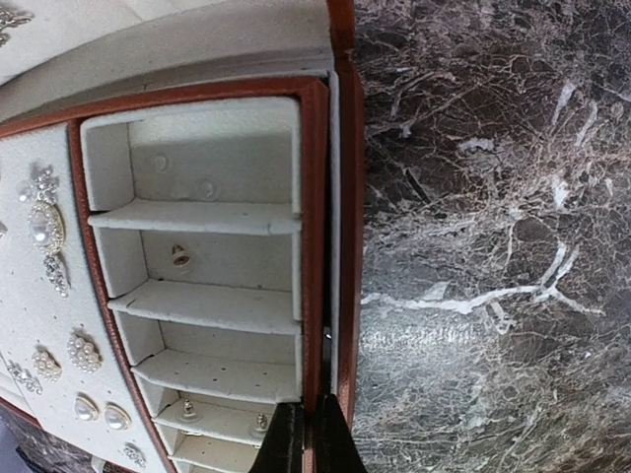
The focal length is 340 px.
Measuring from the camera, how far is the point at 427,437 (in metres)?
0.173

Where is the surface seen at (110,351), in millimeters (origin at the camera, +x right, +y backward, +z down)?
(-61, -89, 36)

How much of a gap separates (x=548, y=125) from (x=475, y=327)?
0.330 ft

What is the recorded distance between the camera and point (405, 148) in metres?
0.132

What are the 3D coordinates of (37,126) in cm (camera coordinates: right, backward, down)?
(-7.5, -7.0, -3.1)

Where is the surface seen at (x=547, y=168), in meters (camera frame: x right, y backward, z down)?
(0.106, -0.120, -0.030)

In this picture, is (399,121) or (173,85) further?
(399,121)

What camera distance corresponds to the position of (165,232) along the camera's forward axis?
0.287 feet

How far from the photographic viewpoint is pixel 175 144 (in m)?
0.077

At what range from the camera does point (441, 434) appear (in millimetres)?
170

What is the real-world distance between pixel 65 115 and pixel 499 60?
0.510 ft

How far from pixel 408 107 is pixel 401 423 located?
0.554 ft

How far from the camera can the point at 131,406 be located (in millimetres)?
98

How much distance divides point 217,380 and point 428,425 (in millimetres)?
144

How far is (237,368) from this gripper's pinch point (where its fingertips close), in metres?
0.025

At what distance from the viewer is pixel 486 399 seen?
15.8cm

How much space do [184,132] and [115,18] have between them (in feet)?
0.136

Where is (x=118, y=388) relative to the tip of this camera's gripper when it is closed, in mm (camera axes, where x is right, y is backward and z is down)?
(-64, -2, 0)

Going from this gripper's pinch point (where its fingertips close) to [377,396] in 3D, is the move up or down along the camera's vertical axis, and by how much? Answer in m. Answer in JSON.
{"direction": "down", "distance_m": 0.036}

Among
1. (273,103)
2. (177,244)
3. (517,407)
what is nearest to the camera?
(273,103)

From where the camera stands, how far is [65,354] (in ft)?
0.312

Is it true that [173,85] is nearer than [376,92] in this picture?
Yes

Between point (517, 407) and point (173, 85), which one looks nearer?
point (173, 85)

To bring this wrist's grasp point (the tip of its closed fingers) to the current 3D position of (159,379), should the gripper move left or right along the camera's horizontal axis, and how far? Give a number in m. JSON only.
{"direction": "left", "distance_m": 0.045}

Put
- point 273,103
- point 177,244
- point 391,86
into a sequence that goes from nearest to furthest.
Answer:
1. point 273,103
2. point 177,244
3. point 391,86

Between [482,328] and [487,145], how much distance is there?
8.7 cm

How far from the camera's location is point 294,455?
6.6 centimetres
